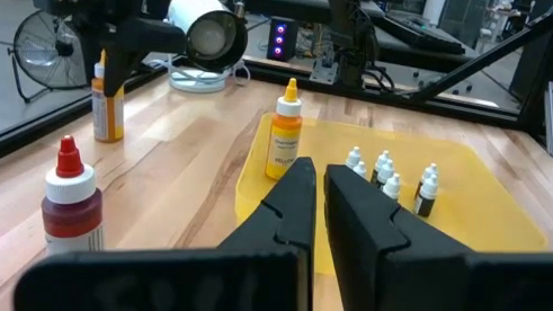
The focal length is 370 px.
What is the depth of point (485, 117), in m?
0.72
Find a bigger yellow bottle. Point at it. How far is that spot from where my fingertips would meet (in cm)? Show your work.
Where the fingertips would meet: pixel (324, 175), depth ≈ 11.0 cm
Bigger yellow bottle: pixel (285, 118), depth ≈ 38.0 cm
Forward = object depth - fingertip depth = 38.0 - 11.0 = 27.0 cm
Right of the fingertips ≈ -1.5 cm
Down from the fingertips ≈ -1.2 cm
Distance = √(forward² + right² + down²) = √(27.0² + (-1.5)² + (-1.2)²) = 27.1 cm
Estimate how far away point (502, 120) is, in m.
0.71
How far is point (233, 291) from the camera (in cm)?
3.5
